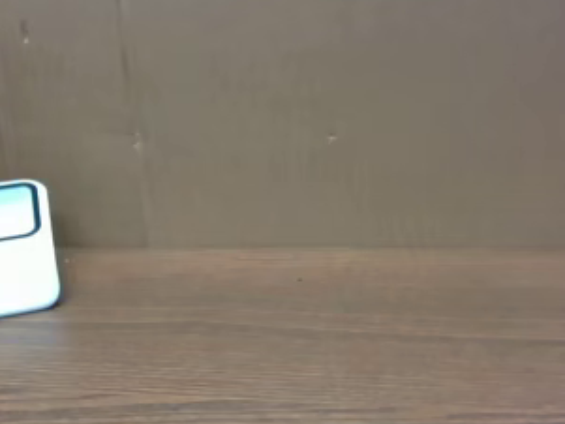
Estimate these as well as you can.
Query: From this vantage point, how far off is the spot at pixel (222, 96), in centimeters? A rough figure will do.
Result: 59
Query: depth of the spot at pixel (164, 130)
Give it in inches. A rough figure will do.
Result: 24
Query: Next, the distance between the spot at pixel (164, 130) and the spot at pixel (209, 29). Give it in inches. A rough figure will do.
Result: 4
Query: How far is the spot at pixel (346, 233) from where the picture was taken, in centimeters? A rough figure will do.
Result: 63
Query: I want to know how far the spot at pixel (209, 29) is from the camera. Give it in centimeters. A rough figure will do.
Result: 57
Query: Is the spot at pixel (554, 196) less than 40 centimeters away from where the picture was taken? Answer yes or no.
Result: No
